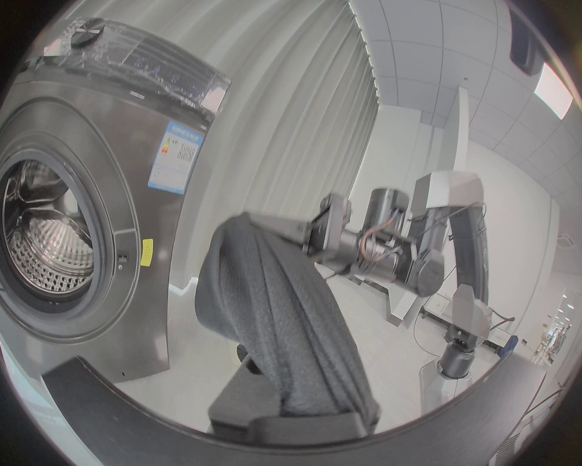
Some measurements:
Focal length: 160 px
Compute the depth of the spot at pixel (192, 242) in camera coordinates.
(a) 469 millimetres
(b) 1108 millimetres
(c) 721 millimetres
(c)
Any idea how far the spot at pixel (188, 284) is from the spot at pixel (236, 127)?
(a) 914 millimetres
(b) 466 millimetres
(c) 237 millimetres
(a)
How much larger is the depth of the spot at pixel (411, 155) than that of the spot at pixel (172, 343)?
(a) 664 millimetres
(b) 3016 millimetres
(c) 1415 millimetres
(c)
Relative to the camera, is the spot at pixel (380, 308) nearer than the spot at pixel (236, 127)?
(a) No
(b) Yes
(a)
